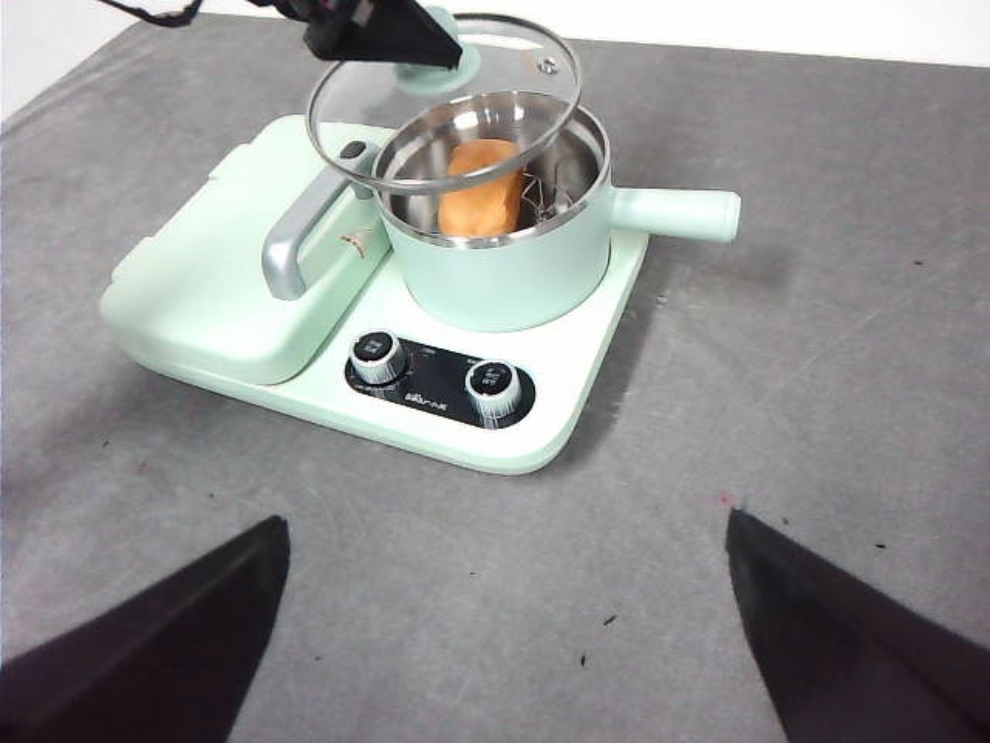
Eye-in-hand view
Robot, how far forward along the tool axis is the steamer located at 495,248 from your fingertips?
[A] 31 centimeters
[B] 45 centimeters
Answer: A
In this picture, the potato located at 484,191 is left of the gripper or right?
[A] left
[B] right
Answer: A
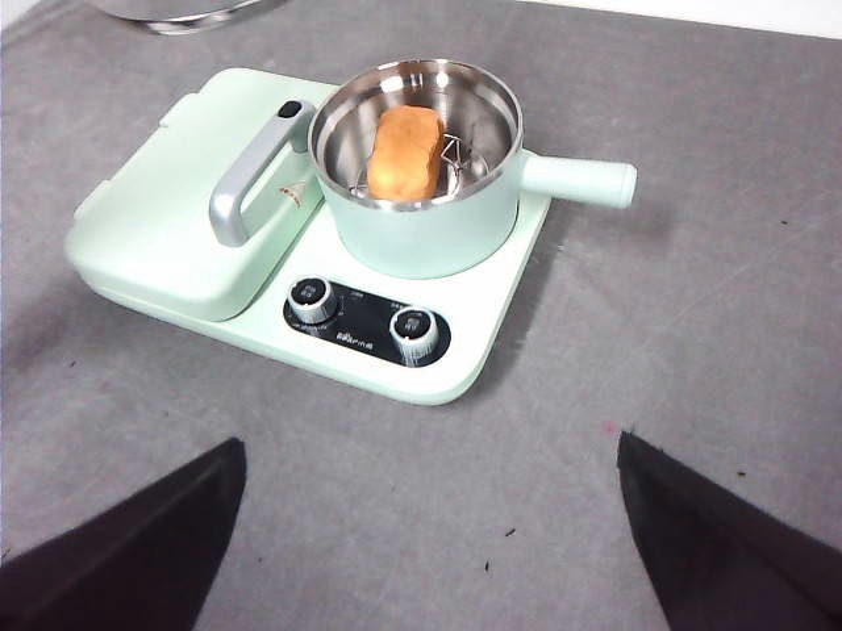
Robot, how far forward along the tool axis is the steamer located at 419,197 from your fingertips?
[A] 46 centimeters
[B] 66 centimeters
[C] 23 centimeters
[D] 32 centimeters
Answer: D
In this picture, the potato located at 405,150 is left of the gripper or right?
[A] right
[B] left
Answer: B
